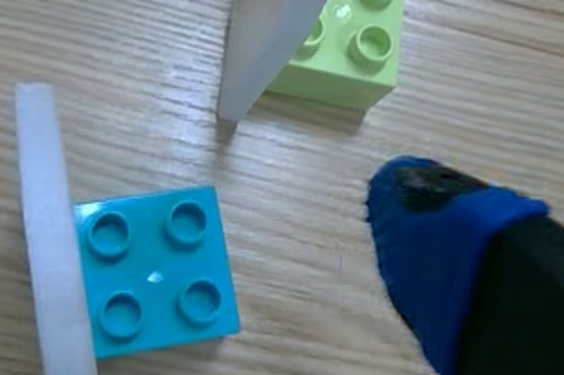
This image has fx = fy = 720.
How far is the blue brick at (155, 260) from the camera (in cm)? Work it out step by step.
Physical size ≈ 3.2 cm
Edges: (145, 195), (168, 344)
Apparent size = √((168 − 145)² + (344 − 195)²) = 151 px
Distance from the camera = focal length × physical size / apparent size = 720 × 3.2 / 151 = 15.3 cm
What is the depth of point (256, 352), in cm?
17.6
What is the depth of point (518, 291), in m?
0.090
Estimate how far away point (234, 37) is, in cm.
17.4
